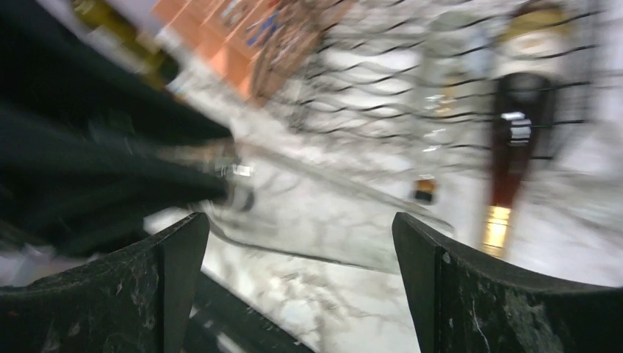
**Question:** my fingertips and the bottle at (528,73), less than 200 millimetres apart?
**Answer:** No.

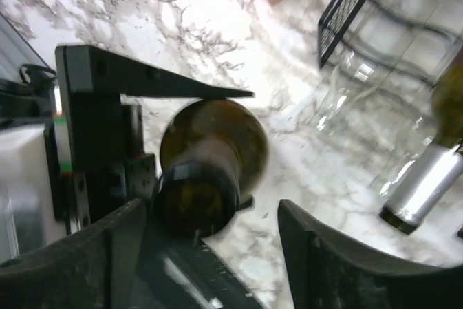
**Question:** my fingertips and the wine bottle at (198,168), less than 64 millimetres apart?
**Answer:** Yes.

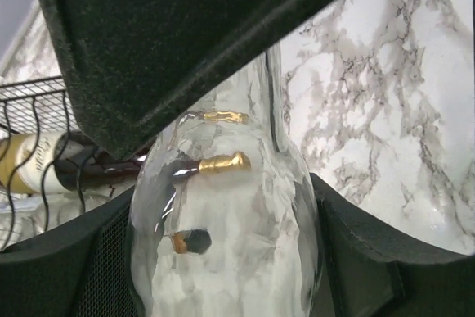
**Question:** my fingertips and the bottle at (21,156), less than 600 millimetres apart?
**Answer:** Yes.

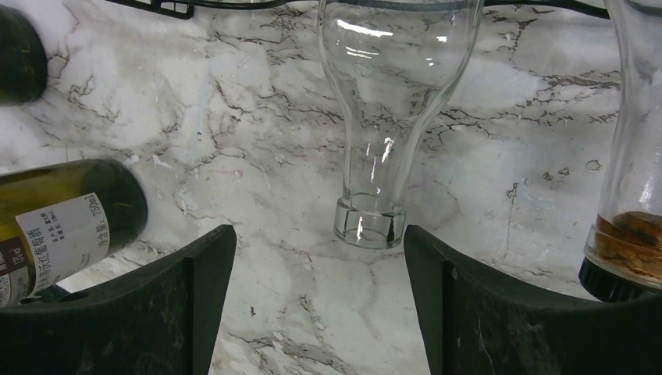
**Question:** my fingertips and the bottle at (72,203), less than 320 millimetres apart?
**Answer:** Yes.

